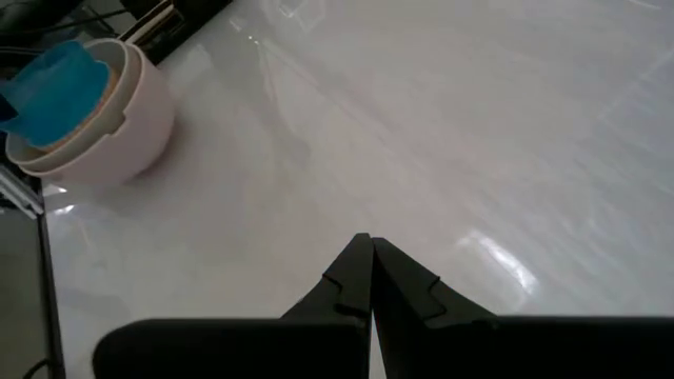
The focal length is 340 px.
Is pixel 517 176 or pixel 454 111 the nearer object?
pixel 517 176

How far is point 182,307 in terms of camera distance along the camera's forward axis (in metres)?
0.339

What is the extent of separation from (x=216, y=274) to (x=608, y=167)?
0.355 metres

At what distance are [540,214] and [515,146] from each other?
64mm

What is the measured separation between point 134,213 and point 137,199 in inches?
0.81

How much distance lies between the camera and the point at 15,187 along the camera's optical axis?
1.653ft

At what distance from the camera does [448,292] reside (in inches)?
2.56

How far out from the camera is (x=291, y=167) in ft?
1.220

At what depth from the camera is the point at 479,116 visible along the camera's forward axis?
0.317 metres

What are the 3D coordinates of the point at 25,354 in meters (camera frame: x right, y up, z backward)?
(-0.352, -0.186, -0.383)

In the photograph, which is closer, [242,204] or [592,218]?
[592,218]

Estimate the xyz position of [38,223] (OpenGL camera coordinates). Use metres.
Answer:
(-0.439, -0.050, -0.496)

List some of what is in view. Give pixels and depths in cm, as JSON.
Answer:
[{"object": "teal bowl", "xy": [53, 84], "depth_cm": 35.1}]

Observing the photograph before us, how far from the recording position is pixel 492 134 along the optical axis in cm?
30.5

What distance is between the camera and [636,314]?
21.5 centimetres

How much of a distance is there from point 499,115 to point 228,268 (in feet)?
0.980

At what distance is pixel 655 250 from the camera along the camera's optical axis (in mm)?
225

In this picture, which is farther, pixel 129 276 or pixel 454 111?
pixel 129 276
